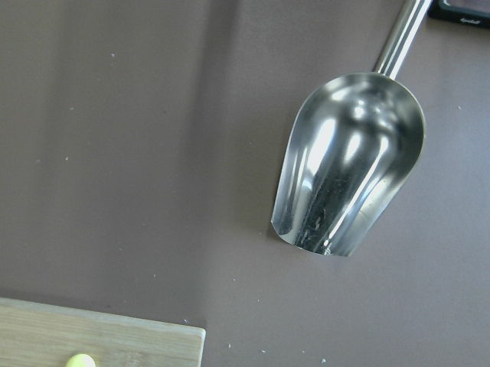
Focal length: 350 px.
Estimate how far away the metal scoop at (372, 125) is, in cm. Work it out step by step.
True size ≈ 9.3 cm
Opposite edges: (302, 106), (423, 140)
Apparent size = √((423 − 302)² + (140 − 106)²) = 126 px
Distance = focal length × true size / apparent size = 350 × 9.3 / 126 = 25.8 cm
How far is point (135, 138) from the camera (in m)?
0.301
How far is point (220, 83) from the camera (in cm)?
30.3
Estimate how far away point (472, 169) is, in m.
0.305
